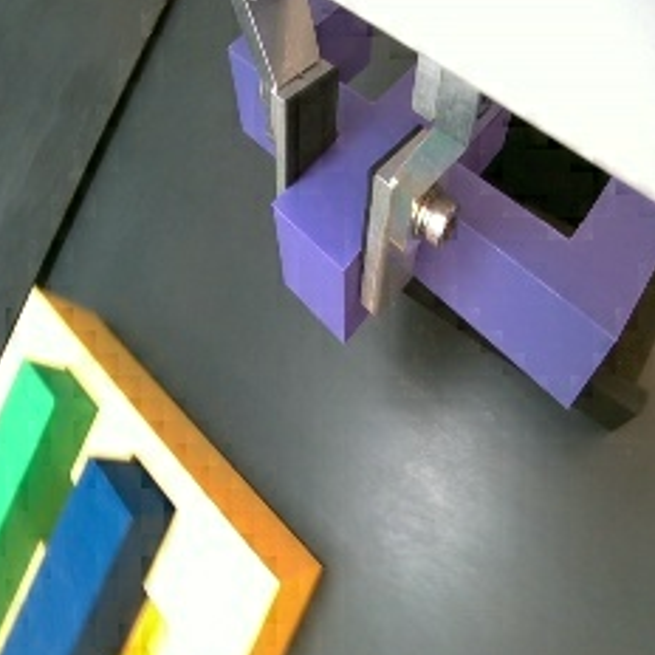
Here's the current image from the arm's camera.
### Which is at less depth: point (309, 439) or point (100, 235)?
Point (309, 439)

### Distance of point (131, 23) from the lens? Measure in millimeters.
364mm

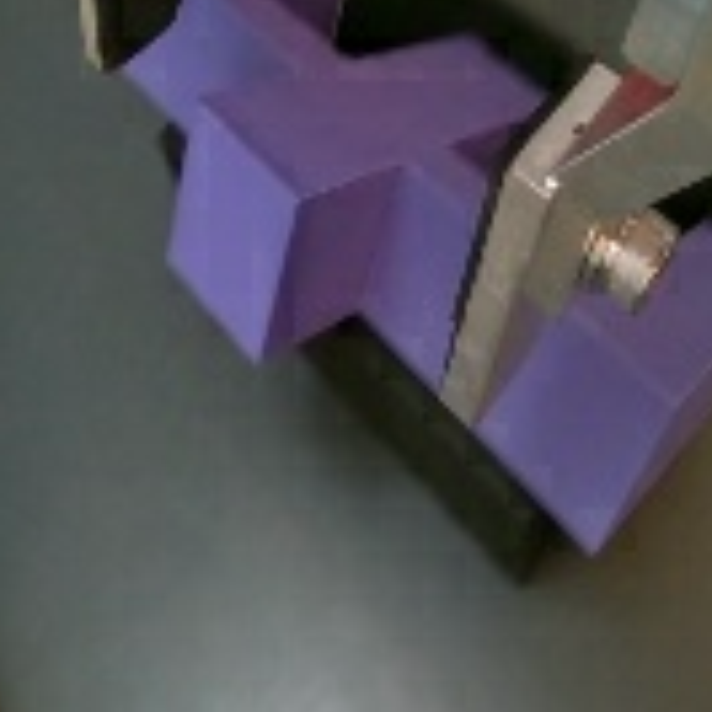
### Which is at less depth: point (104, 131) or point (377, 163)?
Point (377, 163)

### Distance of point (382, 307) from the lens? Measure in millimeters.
191mm

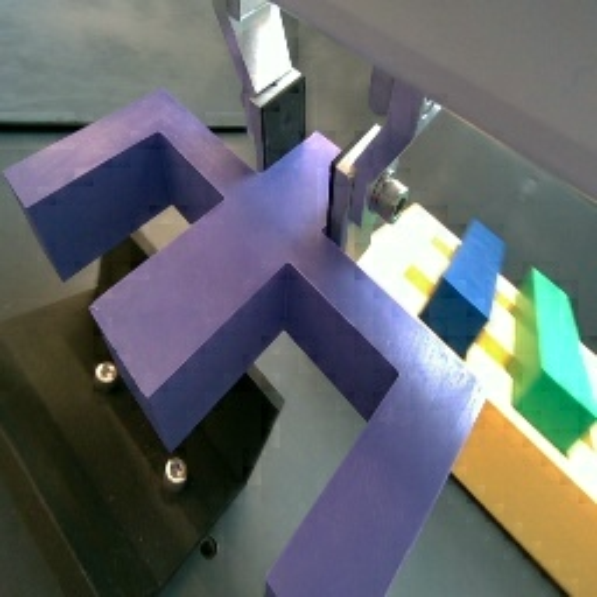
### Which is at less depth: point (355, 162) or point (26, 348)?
Point (355, 162)

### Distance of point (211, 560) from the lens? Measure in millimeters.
153mm

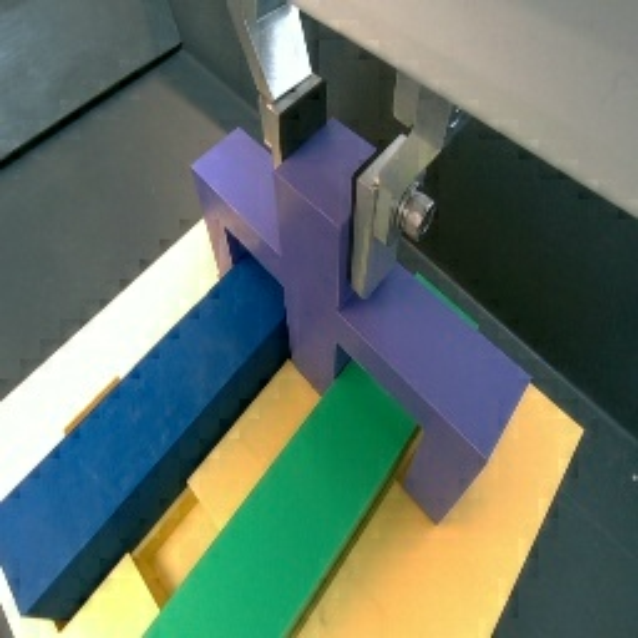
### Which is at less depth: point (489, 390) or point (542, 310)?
Point (489, 390)

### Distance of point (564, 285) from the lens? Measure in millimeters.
242mm

